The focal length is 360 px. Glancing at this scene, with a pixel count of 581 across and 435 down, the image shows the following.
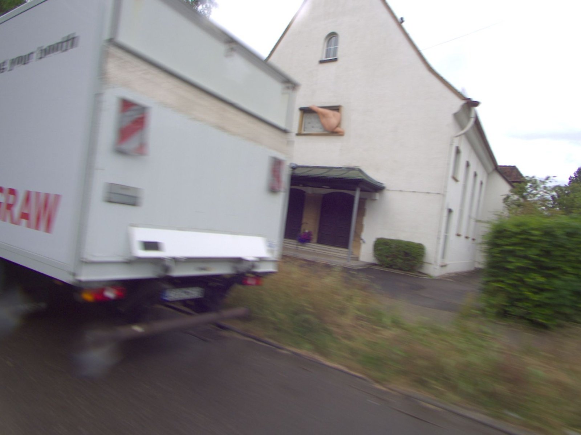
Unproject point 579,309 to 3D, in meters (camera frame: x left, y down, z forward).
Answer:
(-5.12, 1.57, 6.03)

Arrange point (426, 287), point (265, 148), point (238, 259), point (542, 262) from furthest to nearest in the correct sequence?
point (426, 287)
point (542, 262)
point (265, 148)
point (238, 259)

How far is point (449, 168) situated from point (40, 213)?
13.3 metres

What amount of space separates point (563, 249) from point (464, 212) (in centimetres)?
1184

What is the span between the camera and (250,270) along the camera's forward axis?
4.21 metres

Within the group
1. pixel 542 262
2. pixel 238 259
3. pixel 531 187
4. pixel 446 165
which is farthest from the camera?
pixel 531 187

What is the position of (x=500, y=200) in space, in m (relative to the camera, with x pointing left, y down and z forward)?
(-13.53, -1.03, 22.35)

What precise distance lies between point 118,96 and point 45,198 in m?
1.15

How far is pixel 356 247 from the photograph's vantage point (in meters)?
15.1

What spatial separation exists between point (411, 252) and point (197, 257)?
10.9m

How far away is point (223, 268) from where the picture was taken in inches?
161

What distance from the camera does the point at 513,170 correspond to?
1070 inches

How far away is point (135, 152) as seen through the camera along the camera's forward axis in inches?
120

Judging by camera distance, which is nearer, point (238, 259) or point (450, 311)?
point (238, 259)

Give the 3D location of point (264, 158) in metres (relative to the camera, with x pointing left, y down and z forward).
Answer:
(0.31, -0.70, 4.51)

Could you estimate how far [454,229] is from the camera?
15.8 m

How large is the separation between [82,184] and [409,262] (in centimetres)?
1203

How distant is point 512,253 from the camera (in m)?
6.72

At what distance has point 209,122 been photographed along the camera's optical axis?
12.2 feet

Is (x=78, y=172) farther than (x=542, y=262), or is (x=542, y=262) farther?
(x=542, y=262)

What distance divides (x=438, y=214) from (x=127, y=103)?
12.4 m

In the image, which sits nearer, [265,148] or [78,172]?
[78,172]

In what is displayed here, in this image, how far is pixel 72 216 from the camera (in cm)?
297
